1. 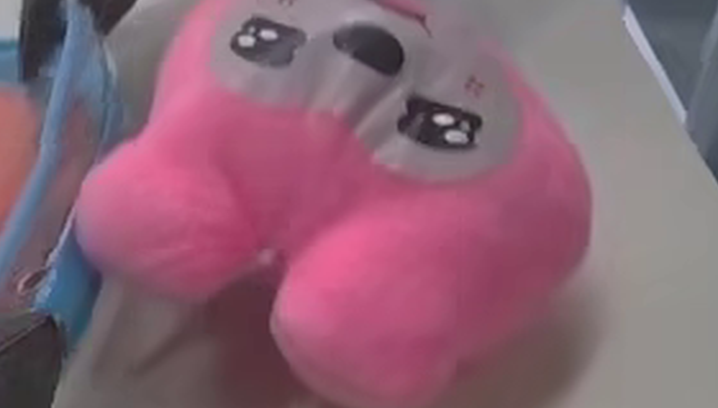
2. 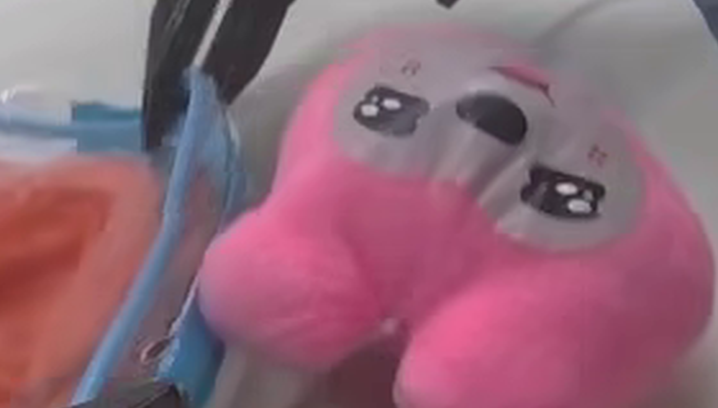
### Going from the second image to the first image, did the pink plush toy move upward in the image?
Yes.

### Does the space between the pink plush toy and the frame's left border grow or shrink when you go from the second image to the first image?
Shrink.

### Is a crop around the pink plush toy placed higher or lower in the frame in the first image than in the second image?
Higher.

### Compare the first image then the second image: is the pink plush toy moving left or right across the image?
Right.

